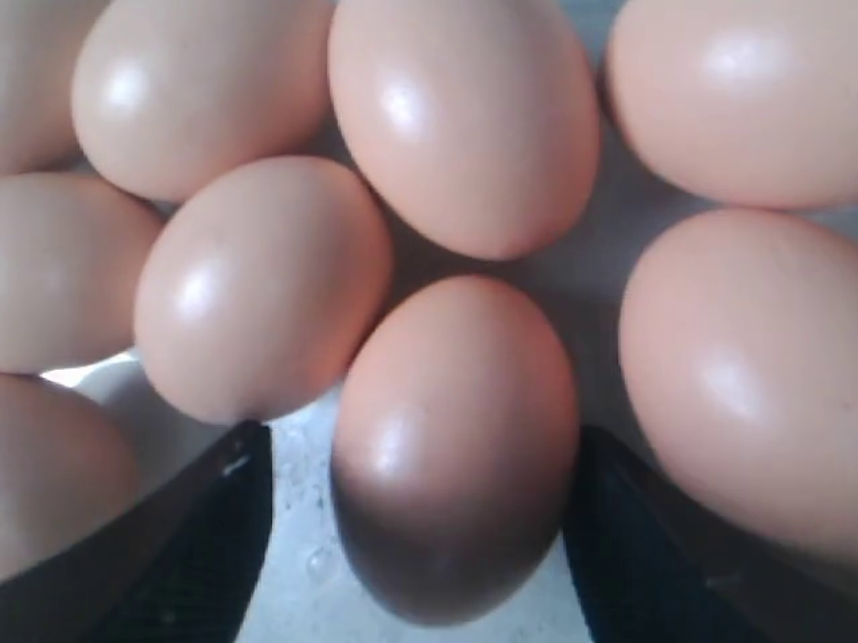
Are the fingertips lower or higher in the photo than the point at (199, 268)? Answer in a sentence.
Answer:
In the photo, the fingertips appear lower than the point at (199, 268).
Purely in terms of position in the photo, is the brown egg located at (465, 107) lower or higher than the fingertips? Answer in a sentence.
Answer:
In the photo, the brown egg located at (465, 107) appears higher than the fingertips.
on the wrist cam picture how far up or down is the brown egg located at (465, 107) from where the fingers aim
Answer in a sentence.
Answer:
In the wrist camera image, the vertical offset of the brown egg located at (465, 107) from the gripper's pointing line is 2.5 in up.
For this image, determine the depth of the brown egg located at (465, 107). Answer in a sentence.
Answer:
The depth of the brown egg located at (465, 107) is 3.8 in.
